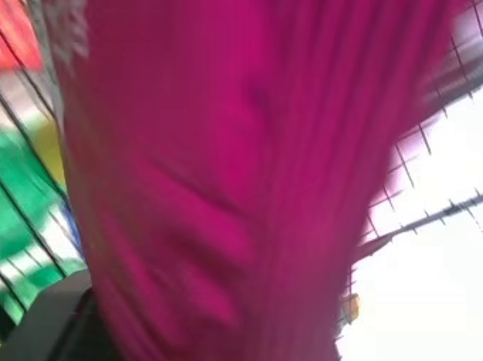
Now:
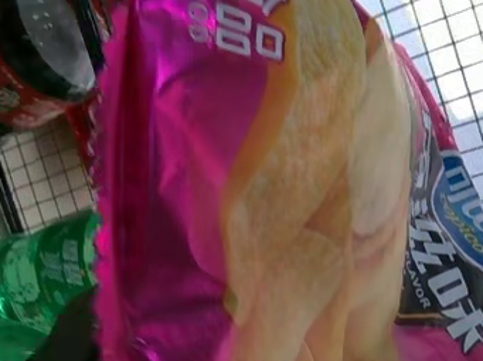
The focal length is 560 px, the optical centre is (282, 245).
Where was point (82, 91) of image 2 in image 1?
out of view
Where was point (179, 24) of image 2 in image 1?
moved
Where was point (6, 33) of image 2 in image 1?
out of view
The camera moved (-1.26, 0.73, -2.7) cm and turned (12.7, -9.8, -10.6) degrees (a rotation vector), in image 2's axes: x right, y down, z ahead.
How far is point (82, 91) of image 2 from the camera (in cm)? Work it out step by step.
In image 1: out of view, so can't triangulate
Depth by eye ≈ 26.8 cm
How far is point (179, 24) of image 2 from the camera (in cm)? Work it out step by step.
In image 1: it moved, so can't triangulate
Depth by eye ≈ 6.5 cm
